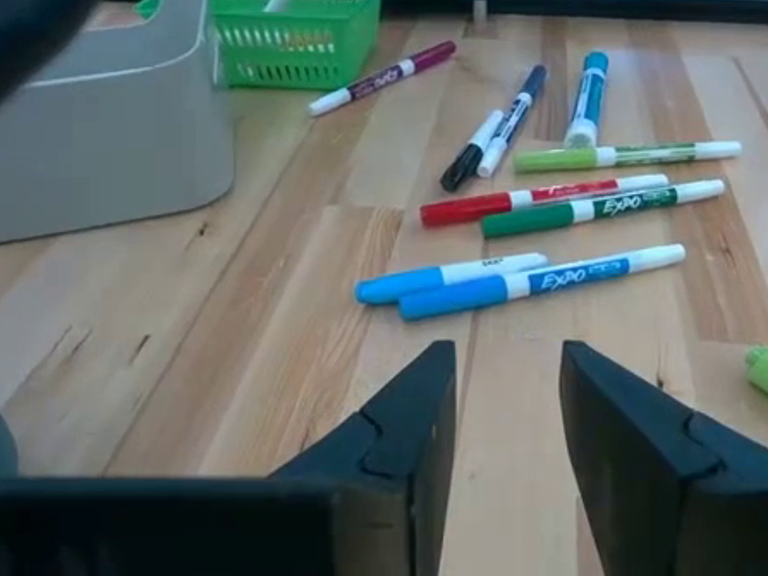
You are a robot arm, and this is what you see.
Query: Starting your eye at the blue marker seen at (488, 291) in the image and moving it to the white cap seen at (332, 100), does your gaze move left or right?
Result: left
Query: To stretch a string straight from the camera to one object, which needs the longer string, the blue marker seen at (488, 291) or the pink marker seen at (413, 66)?
Result: the pink marker
Query: Should I tell a person facing the camera to turn to their left from the blue marker seen at (488, 291) to find the white cap seen at (332, 100)?
Result: no
Query: In a y-up frame laid over the photo, is the y component of the offset vector from the pink marker seen at (413, 66) toward the blue marker seen at (488, 291) positive or negative?
Result: negative
Query: Someone says the pink marker seen at (413, 66) is farther from the camera than the blue marker seen at (488, 291). Are they right?
Result: yes
